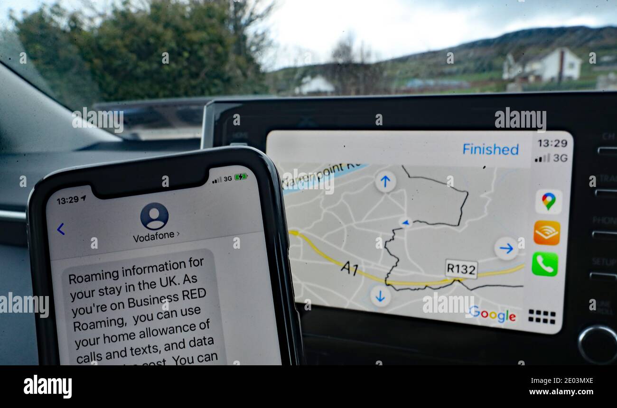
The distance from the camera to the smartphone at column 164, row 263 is 17.7 cm.
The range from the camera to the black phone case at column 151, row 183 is 17.8 cm.
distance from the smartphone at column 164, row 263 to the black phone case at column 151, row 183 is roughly 2.5 cm
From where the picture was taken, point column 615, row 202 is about 18.0 cm away.
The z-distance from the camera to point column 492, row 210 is 18.9 cm.
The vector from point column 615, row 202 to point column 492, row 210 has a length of 3.6 cm.
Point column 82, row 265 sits 17.7 cm from the camera.
